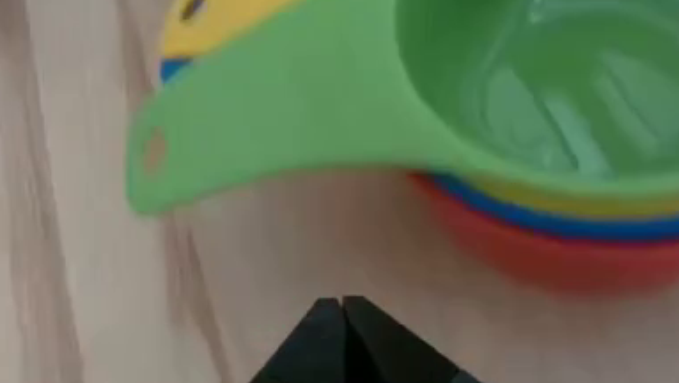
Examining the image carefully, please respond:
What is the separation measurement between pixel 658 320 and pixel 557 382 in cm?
2.6

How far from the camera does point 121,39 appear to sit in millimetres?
215

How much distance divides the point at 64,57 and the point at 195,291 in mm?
120

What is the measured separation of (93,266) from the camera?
180 mm

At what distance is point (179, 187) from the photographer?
0.118 m

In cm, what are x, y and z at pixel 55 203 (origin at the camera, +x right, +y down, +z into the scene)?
(-10.1, 0.4, 19.5)

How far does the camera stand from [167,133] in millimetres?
124

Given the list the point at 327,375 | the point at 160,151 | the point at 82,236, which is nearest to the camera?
the point at 327,375

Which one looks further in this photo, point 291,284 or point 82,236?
point 82,236

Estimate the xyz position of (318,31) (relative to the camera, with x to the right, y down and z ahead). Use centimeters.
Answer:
(-0.4, -3.0, 10.9)

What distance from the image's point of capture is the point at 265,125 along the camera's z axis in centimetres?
11.0

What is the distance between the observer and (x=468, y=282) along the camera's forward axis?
0.485 feet

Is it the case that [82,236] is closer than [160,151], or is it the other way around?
[160,151]

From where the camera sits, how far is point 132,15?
8.61 inches

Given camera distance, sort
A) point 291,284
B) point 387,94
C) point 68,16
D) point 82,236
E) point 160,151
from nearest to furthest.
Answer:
1. point 387,94
2. point 160,151
3. point 291,284
4. point 82,236
5. point 68,16

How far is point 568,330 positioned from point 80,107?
0.584 feet

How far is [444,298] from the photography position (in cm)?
14.8

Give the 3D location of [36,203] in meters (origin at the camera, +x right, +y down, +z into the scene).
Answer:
(-0.110, 0.004, 0.198)

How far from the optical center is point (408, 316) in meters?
0.148

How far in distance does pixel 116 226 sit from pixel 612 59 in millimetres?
147

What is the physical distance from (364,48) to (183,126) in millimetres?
43

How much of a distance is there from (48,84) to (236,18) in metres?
0.130
